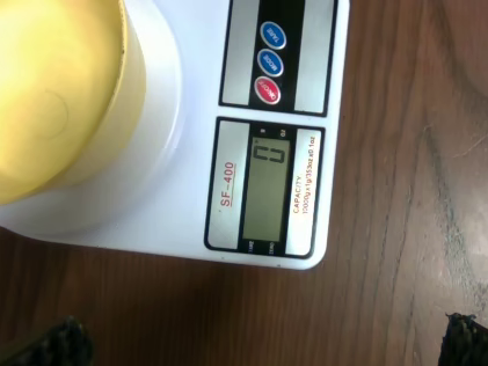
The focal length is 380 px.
* **TCP vertical move in camera frame for the pale yellow bowl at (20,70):** up
* **jaw tips to the pale yellow bowl forward along the gripper's axis:** 124 millimeters
* **measured fingertip distance to the white digital scale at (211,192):** 109 millimeters
* **gripper lateral delta to the pale yellow bowl:** left by 122 millimeters
